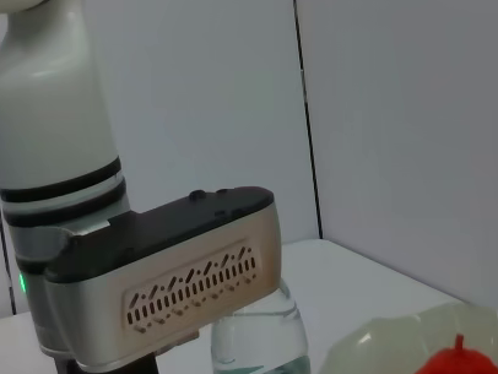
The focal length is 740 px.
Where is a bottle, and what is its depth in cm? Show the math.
Pixel: (260, 354)
Edges: (211, 332), (304, 332)
Size in pixels = 304 - 211 = 93 px
Physical size ≈ 5.7 cm
Distance = focal length * physical size / size in pixels = 740 * 5.7 / 93 = 45.4 cm
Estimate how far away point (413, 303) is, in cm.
75.5
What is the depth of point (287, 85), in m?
0.980
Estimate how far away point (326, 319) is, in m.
0.742
